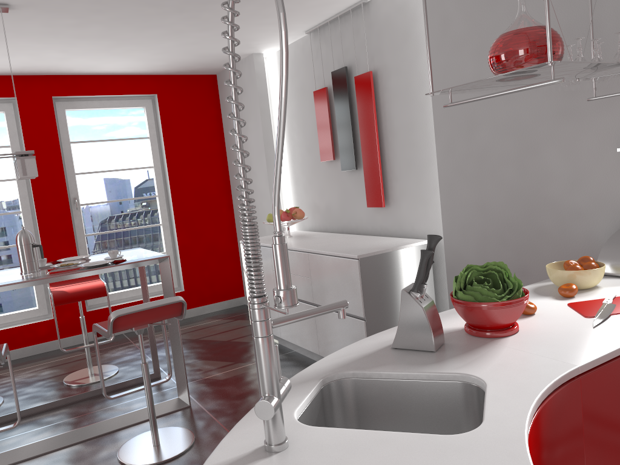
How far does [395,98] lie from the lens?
381 centimetres

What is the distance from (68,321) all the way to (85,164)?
5.09 feet

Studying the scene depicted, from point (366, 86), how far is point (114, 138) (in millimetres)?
2871

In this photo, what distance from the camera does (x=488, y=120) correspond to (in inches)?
114

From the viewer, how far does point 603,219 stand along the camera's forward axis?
7.99 ft

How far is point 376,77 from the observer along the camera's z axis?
13.0 ft

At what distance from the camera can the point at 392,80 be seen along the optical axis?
150 inches

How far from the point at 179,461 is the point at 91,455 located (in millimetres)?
561

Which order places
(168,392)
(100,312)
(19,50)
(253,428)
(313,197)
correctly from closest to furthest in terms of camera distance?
(253,428)
(168,392)
(19,50)
(313,197)
(100,312)

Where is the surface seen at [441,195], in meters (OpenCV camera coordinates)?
(0.80, -0.22, 3.28)

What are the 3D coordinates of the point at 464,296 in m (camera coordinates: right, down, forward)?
(0.46, 0.19, 1.58)

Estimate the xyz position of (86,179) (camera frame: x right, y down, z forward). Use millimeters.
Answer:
(-2246, -532, 5390)

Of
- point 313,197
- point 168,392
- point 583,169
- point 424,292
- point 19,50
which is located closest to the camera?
point 424,292

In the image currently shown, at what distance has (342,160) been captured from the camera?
4.38 m

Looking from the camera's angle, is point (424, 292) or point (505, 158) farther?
point (505, 158)

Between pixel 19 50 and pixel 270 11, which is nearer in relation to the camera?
pixel 270 11

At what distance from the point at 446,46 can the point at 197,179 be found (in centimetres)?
347

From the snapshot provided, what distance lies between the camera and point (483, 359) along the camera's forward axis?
141cm

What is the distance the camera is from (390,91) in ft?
12.6

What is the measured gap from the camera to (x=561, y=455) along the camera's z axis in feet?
4.15

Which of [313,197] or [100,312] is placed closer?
[313,197]

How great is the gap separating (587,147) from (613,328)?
1.19m

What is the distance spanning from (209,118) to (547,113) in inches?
160
